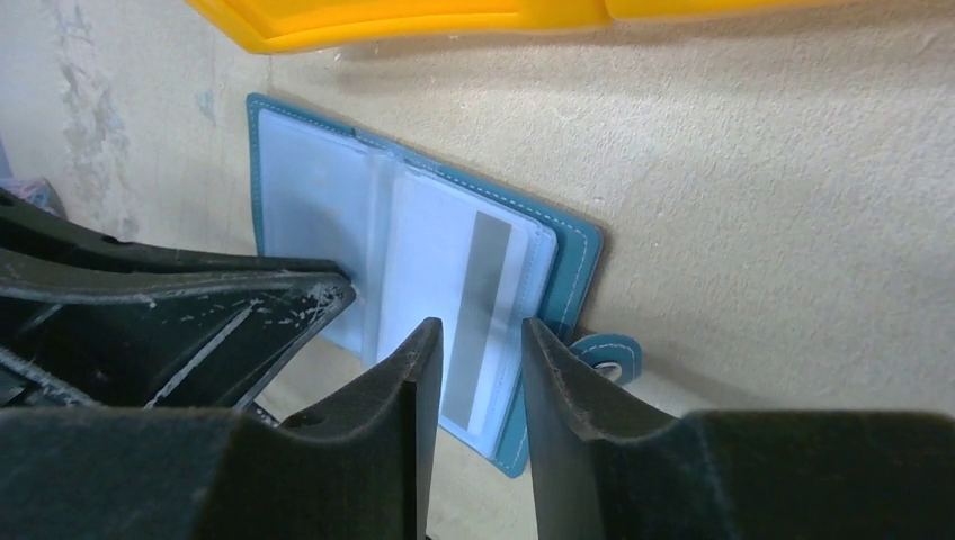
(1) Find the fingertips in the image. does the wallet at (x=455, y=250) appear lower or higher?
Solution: Higher.
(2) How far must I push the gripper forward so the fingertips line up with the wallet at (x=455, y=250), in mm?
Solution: 32 mm.
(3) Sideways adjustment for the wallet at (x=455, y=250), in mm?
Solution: Left 9 mm.
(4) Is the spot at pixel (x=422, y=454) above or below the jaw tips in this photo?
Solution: Below.
